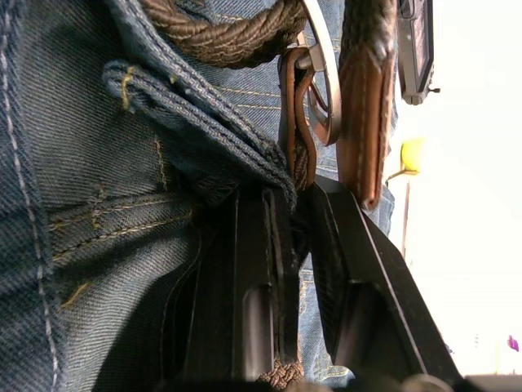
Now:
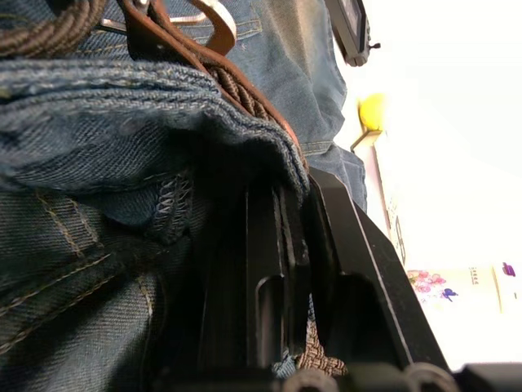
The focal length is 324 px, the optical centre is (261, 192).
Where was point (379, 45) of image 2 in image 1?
[439, 90]
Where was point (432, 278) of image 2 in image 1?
hidden
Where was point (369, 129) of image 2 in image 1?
[406, 168]
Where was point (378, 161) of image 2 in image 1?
[409, 197]
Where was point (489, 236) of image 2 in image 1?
[500, 304]
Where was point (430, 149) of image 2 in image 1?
[462, 203]
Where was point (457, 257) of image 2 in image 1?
[461, 315]
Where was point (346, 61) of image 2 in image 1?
[402, 97]
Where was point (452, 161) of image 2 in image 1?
[481, 220]
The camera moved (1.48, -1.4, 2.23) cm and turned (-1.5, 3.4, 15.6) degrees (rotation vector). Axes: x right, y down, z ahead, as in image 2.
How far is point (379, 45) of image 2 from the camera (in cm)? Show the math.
Match in image 1: (439, 90)
Lens distortion: small
With the camera's turn undone = (439, 90) rotated by (1.5, -3.4, -15.6) degrees = (383, 43)
Shift in x = 383 - 379 = 4 px, too small to triangulate
Estimated depth ≈ 62.1 cm
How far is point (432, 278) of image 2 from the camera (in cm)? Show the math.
Match in image 1: hidden, so can't triangulate
Estimated depth ≈ 61.8 cm
